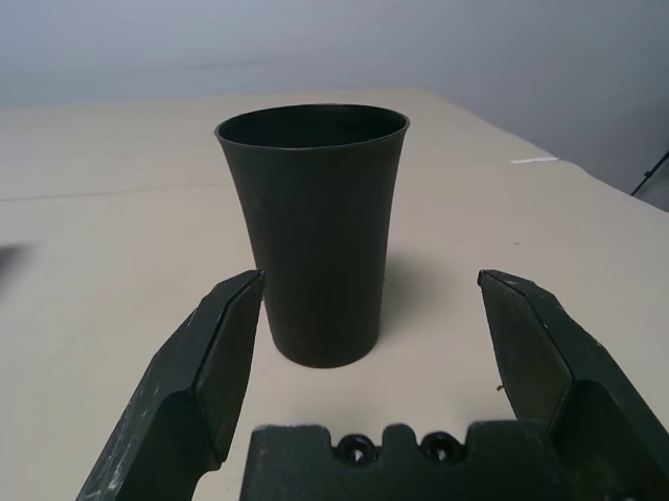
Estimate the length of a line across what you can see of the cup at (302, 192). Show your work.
Actual size: about 13.2 cm
Endpoints: (279, 351), (315, 104)
Size in pixels = sqrt((315 - 279)^2 + (351 - 104)^2) = 250 px
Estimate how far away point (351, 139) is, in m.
0.22
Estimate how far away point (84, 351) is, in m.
0.23
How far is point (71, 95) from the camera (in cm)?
105.9
